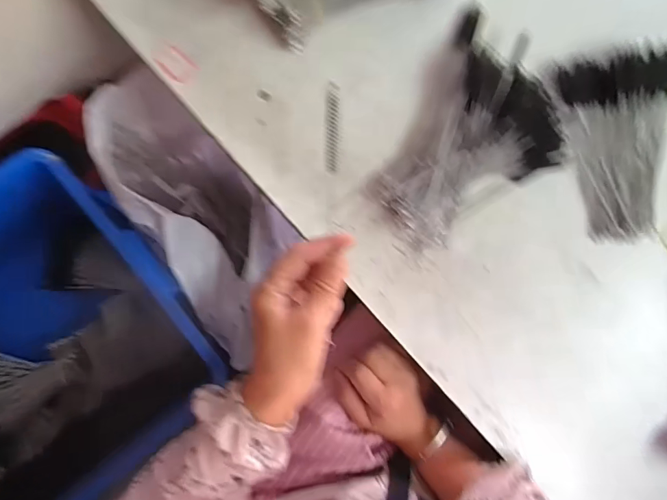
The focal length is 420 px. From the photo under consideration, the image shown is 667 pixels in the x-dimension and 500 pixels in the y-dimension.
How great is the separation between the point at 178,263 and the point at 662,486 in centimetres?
62.1

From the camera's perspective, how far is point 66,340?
0.711m

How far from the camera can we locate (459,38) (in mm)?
451

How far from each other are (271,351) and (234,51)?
1.021ft

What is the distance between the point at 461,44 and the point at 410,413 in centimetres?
39.1

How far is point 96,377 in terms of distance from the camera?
71.3 centimetres

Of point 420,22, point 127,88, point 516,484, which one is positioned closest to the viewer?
point 516,484

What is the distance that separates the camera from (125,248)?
555mm

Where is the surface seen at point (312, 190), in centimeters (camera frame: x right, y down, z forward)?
(-2.2, -6.1, 42.5)

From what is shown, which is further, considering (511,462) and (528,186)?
(528,186)

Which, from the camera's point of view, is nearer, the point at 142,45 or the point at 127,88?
the point at 142,45

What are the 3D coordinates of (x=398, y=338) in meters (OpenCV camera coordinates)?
(0.064, 0.087, 0.415)

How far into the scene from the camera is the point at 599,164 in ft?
1.499

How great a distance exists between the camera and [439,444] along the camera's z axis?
426 mm

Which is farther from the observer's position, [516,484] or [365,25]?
[365,25]

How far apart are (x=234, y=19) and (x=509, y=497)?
53.5 cm

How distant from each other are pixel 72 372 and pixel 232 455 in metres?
0.569

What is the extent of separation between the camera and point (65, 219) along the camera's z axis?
0.697 meters

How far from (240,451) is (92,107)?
1.582 ft

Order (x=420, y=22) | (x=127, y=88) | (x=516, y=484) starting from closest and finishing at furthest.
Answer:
(x=516, y=484) < (x=420, y=22) < (x=127, y=88)

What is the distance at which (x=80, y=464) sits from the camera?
0.665 meters

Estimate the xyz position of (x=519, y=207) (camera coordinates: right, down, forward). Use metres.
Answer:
(0.197, -0.045, 0.449)

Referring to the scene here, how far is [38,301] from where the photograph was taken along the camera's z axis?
0.706 metres
